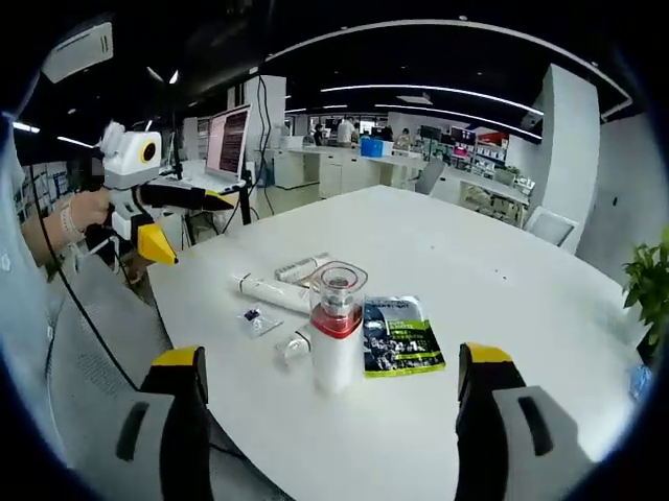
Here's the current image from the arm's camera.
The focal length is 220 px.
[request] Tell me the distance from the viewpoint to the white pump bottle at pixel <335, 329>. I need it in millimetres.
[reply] 166 millimetres
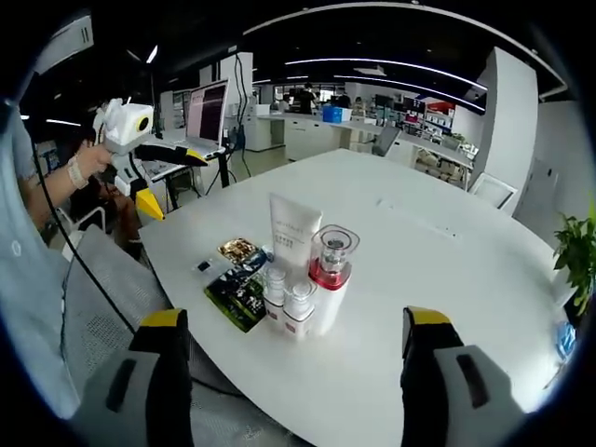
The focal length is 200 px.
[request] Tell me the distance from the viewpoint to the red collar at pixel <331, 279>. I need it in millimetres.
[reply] 177 millimetres
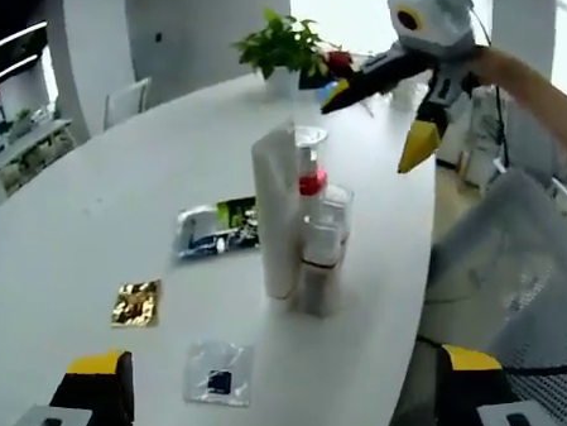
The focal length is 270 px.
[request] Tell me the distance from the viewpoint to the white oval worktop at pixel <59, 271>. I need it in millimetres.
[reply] 305 millimetres
